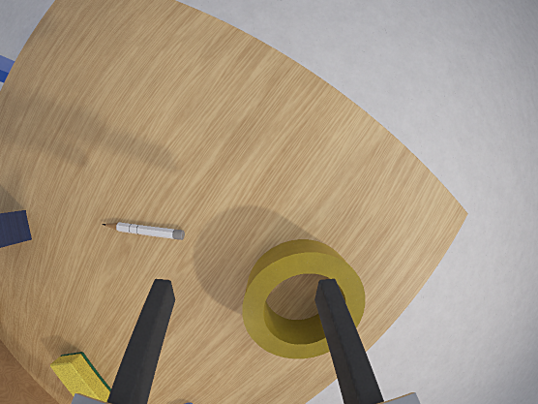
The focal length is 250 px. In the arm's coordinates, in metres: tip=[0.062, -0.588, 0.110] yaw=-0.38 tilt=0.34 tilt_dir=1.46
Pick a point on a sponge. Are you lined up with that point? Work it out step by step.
Sponge: pixel (80, 376)
Spot straight below the gripper: (255, 244)
Error right in the image ~ -0.260 m
Error up in the image ~ -0.226 m
Image right, in the arm's axes = (cos(yaw), sin(yaw)) = (cos(-0.38), sin(-0.38)) = (0.929, -0.371)
Image up, in the arm's axes = (-sin(yaw), cos(yaw)) = (0.371, 0.929)
Move = error right * image right + error up * image up = -0.260 * (0.929, -0.371) + (-0.226) * (0.371, 0.929) = (-0.325, -0.113) m
New position = tip + move = (0.062, -0.588) + (-0.325, -0.113) = (-0.263, -0.701) m
Length of the move = sqrt((-0.325)**2 + (-0.113)**2) = 0.344 m
Lined up (within 0.02 m)? 0.344 >= 0.02, so no
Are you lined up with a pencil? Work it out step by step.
Pencil: pixel (147, 231)
Spot straight below the gripper: (255, 244)
Error right in the image ~ -0.114 m
Error up in the image ~ 0.011 m
Image right, in the arm's axes = (cos(yaw), sin(yaw)) = (cos(-0.38), sin(-0.38)) = (0.929, -0.371)
Image up, in the arm's axes = (-sin(yaw), cos(yaw)) = (0.371, 0.929)
Move = error right * image right + error up * image up = -0.114 * (0.929, -0.371) + 0.011 * (0.371, 0.929) = (-0.102, 0.053) m
New position = tip + move = (0.062, -0.588) + (-0.102, 0.053) = (-0.040, -0.535) m
Length of the move = sqrt((-0.102)**2 + 0.053**2) = 0.115 m
Lined up (within 0.02 m)? 0.115 >= 0.02, so no
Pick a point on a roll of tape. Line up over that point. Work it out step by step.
Roll of tape: pixel (289, 330)
Spot straight below the gripper: (255, 244)
Error right in the image ~ 0.037 m
Error up in the image ~ -0.088 m
Image right, in the arm's axes = (cos(yaw), sin(yaw)) = (cos(-0.38), sin(-0.38)) = (0.929, -0.371)
Image up, in the arm's axes = (-sin(yaw), cos(yaw)) = (0.371, 0.929)
Move = error right * image right + error up * image up = 0.037 * (0.929, -0.371) + (-0.088) * (0.371, 0.929) = (0.002, -0.095) m
New position = tip + move = (0.062, -0.588) + (0.002, -0.095) = (0.064, -0.683) m
Length of the move = sqrt(0.002**2 + (-0.095)**2) = 0.095 m
Lined up to begin with (within 0.02 m)? 0.095 >= 0.02, so no
